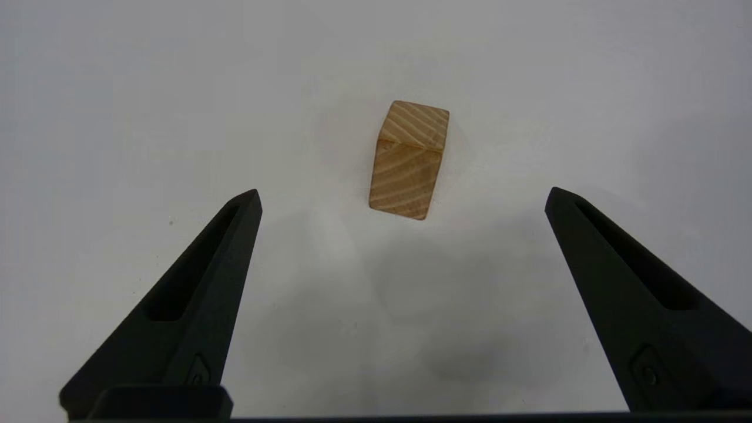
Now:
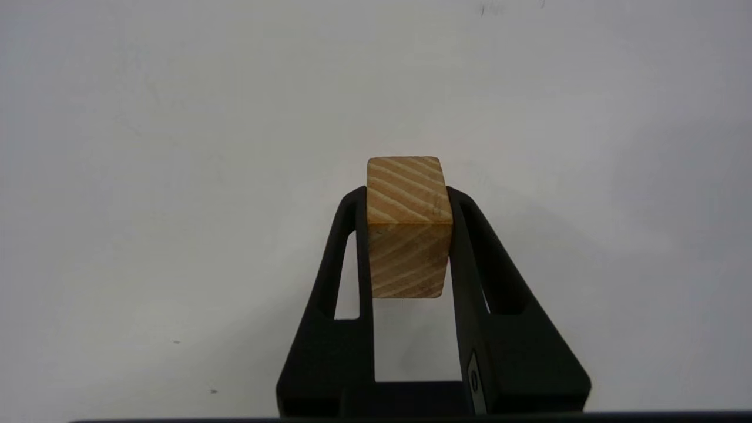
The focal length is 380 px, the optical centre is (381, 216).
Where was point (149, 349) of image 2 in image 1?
[145, 226]
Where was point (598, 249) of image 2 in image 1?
[580, 147]
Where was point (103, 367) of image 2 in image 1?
[103, 241]
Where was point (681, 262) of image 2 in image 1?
[662, 164]
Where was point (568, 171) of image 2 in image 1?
[556, 70]
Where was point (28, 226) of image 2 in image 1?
[32, 108]
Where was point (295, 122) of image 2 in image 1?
[289, 15]
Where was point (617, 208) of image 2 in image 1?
[602, 109]
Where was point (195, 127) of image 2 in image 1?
[192, 17]
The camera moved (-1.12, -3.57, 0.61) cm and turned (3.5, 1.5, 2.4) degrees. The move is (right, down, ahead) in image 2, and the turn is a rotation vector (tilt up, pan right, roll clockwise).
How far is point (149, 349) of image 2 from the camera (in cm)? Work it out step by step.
Match in image 1: (145, 226)
Lens distortion: small
Corrected for the turn = (145, 226) rotated by (-3.5, -1.5, -2.4) degrees = (131, 260)
Shift in y = 260 - 349 = -89 px
Pixels from centre = 260 - 216 = 44 px
Depth = (focal length * move down - pixels from centre * move ahead) / shift = (380 * (-3.57) - 44 * 0.61) / (-89) = (-1356.6 - 26.84) / (-89) = -1383.44 / (-89) = 15.5 cm
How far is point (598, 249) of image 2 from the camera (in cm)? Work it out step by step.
Match in image 1: (580, 147)
Lens distortion: small
Corrected for the turn = (580, 147) rotated by (-3.5, -1.5, -2.4) degrees = (563, 164)
Shift in y = 164 - 249 = -85 px
Pixels from centre = 164 - 216 = -52 px
Depth = (focal length * move down - pixels from centre * move ahead) / shift = (380 * (-3.57) - (-52) * 0.61) / (-85) = (-1356.6 - (-31.72)) / (-85) = -1324.88 / (-85) = 15.6 cm
